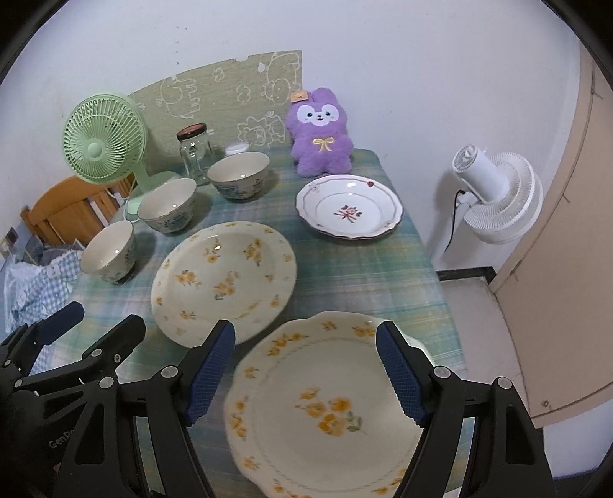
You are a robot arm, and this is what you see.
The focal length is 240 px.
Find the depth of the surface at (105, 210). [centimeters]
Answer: 63.6
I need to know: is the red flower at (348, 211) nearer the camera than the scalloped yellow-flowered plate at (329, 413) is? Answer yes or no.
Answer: No
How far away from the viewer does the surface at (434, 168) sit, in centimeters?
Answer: 62.0
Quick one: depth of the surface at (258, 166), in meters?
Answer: 0.437
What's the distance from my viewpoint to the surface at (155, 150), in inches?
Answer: 21.2
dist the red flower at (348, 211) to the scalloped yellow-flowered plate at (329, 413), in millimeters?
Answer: 313
